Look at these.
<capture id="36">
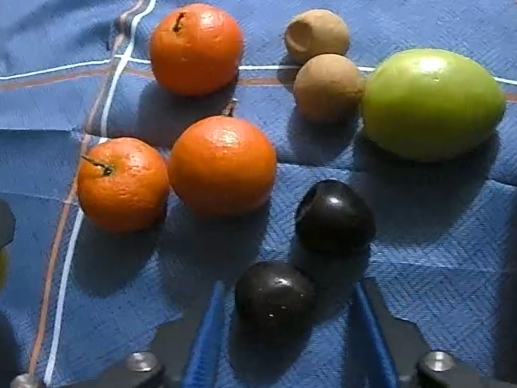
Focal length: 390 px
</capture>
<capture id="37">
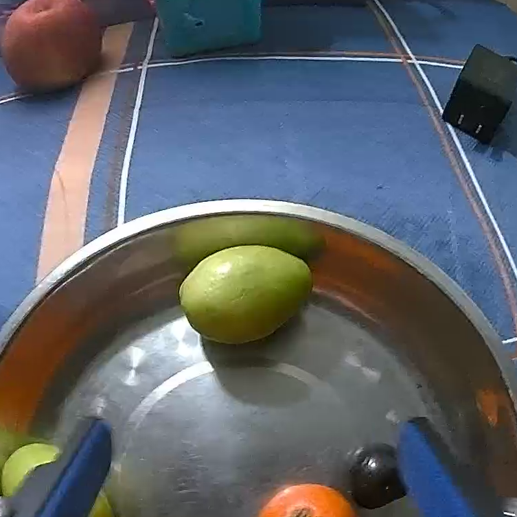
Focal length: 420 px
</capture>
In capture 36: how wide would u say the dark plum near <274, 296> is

25 mm

